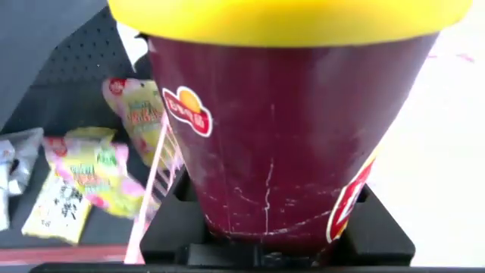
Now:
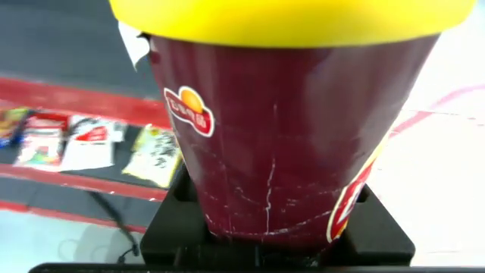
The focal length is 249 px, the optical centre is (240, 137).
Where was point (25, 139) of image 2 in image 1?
out of view
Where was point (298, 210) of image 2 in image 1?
on the gripper
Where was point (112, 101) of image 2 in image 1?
out of view
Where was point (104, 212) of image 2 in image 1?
out of view
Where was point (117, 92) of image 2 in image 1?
out of view
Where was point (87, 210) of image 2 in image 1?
out of view
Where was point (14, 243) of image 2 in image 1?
out of view
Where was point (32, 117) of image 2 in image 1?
out of view
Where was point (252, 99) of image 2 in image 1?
on the gripper
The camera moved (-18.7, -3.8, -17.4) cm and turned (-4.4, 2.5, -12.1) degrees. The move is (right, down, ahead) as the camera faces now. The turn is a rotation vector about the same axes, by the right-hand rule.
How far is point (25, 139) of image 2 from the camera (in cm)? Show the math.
Same point in image 1: out of view, so can't triangulate
Depth by eye ≈ 70.7 cm
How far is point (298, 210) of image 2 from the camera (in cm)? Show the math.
Same point in image 1: it moves with the camera, so can't triangulate
Depth by eye ≈ 6.2 cm
